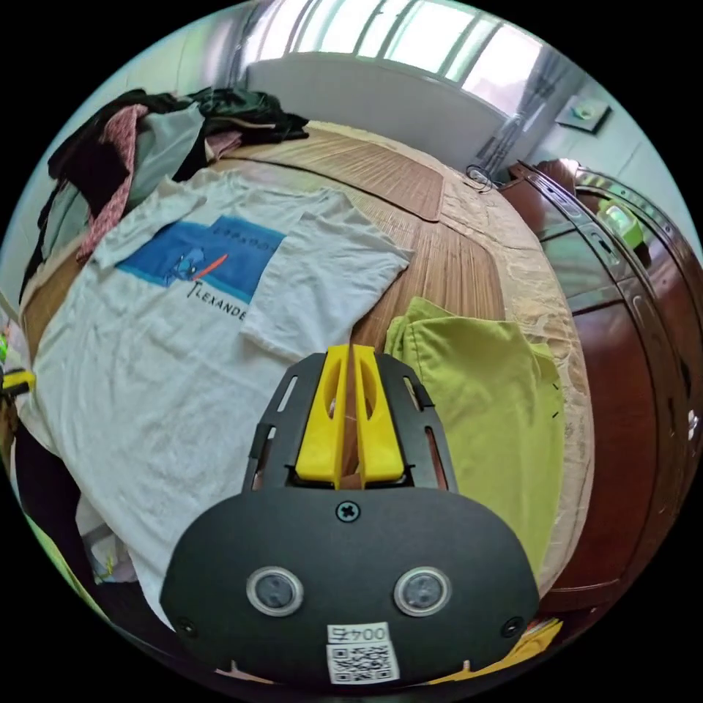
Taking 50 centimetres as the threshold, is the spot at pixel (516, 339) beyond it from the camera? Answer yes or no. No.
